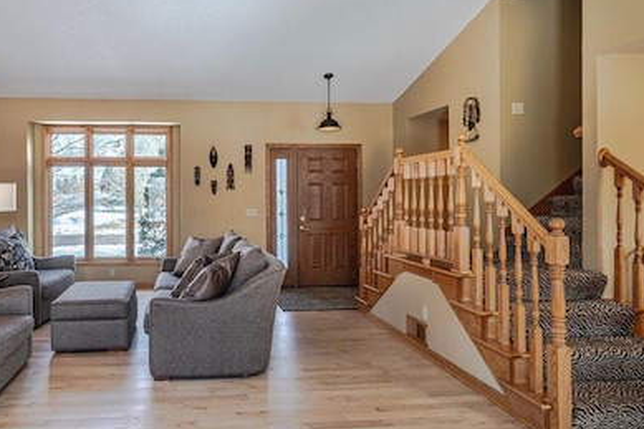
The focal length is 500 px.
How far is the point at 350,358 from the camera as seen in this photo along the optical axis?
14.1ft

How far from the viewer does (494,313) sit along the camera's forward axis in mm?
3660

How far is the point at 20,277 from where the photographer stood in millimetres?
4701

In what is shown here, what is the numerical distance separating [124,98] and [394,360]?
482cm

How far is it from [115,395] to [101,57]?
3.87 metres

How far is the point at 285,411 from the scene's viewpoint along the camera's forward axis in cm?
321

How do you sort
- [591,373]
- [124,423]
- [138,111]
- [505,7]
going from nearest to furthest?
[124,423], [591,373], [505,7], [138,111]

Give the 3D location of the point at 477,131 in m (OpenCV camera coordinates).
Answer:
(1.62, -0.90, 5.63)

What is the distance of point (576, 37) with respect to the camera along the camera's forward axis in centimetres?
545

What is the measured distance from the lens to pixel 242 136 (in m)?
6.99

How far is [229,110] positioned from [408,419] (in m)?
4.95

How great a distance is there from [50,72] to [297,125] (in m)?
3.34

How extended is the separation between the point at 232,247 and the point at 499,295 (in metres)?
2.40

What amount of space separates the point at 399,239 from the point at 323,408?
2.04 metres

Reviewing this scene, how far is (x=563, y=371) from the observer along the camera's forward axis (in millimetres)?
3112

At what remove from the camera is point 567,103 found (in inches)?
216

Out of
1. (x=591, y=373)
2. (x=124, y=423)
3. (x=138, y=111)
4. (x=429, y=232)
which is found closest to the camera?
(x=124, y=423)

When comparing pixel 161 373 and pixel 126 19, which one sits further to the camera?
pixel 126 19

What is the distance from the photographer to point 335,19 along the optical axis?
5209mm

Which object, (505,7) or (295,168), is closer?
(505,7)

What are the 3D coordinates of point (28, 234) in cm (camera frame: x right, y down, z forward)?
(-400, 28, 634)

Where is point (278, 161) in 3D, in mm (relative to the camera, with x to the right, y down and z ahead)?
(-649, -775, 7232)

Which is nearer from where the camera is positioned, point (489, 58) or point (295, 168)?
point (489, 58)
